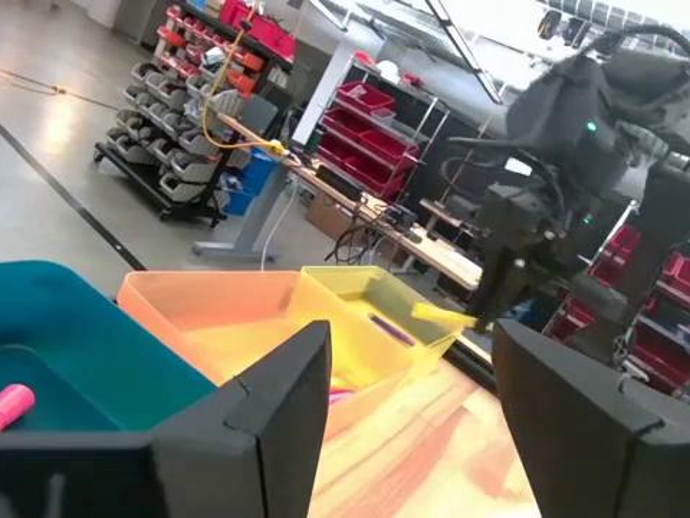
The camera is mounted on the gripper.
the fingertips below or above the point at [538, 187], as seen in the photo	Below
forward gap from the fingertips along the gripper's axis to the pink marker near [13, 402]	0.125 m
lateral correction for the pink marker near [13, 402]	Left
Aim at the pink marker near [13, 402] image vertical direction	Down
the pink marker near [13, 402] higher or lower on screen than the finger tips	Lower
